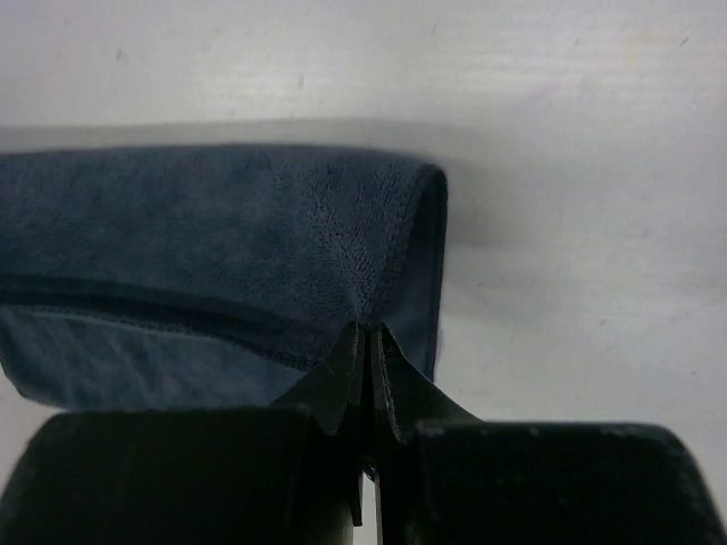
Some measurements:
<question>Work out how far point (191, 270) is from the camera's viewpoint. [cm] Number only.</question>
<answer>19.4</answer>
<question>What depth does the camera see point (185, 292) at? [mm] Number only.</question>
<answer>196</answer>
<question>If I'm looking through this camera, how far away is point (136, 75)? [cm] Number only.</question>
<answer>21.5</answer>
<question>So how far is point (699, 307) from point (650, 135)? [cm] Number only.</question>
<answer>7.5</answer>
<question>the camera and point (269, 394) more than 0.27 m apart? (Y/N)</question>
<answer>N</answer>
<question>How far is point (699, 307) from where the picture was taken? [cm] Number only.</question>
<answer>18.4</answer>
